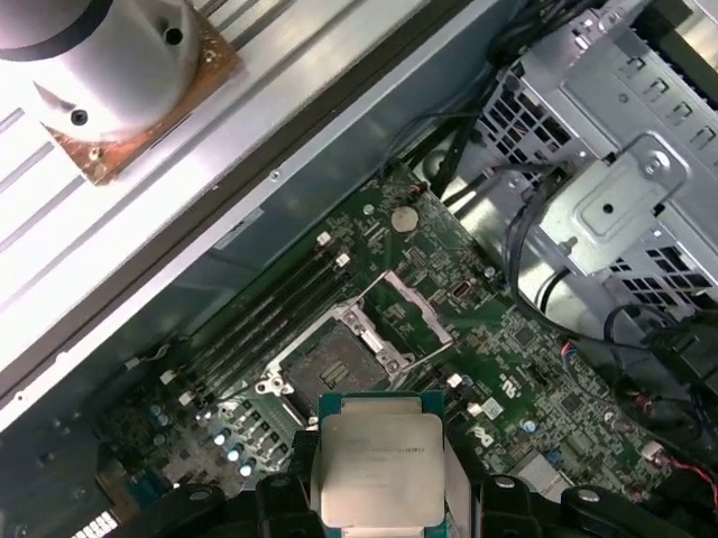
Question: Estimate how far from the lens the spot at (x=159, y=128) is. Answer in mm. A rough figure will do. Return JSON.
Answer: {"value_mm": 353}

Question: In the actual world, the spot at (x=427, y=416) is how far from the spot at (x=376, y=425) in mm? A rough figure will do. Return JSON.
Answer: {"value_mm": 18}

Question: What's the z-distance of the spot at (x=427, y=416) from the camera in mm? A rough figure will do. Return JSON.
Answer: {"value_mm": 154}

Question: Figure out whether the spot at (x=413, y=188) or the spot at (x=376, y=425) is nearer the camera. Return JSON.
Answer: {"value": "spot at (x=376, y=425)"}

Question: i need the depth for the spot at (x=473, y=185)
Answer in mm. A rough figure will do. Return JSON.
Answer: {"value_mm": 348}

